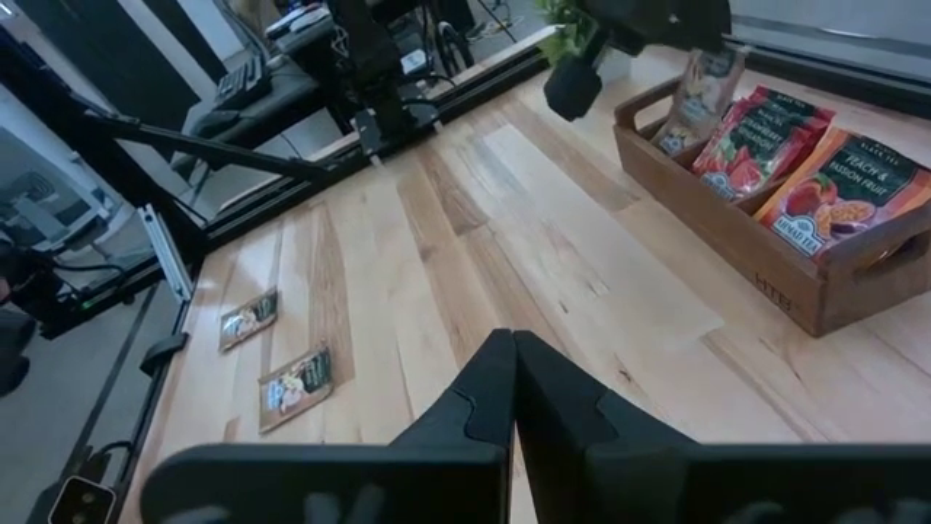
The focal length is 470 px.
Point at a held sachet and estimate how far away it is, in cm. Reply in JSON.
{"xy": [694, 89], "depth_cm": 39.4}
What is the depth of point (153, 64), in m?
2.343
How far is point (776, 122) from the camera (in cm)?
31.6
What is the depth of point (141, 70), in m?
2.308
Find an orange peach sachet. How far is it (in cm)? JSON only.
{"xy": [842, 184], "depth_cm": 26.5}
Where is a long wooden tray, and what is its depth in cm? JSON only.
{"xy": [758, 255], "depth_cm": 29.2}
